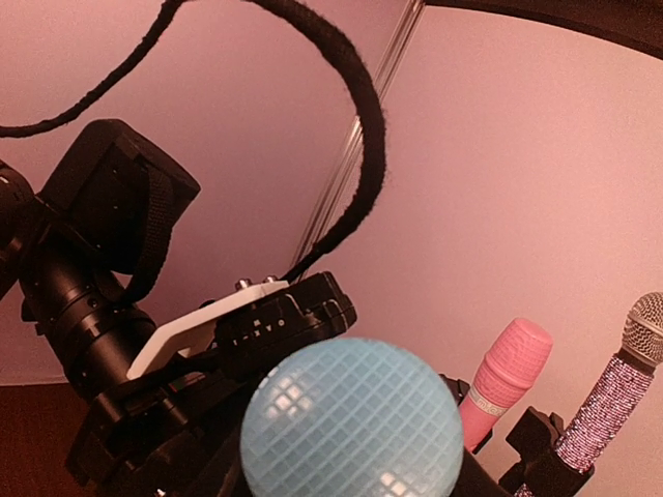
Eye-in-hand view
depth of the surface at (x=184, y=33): 40.7 cm
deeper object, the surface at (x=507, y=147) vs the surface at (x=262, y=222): the surface at (x=262, y=222)
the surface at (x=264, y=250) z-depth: 72.6 cm
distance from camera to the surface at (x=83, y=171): 13.2 cm
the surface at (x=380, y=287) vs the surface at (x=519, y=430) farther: the surface at (x=380, y=287)
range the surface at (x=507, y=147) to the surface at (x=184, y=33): 57.5 cm
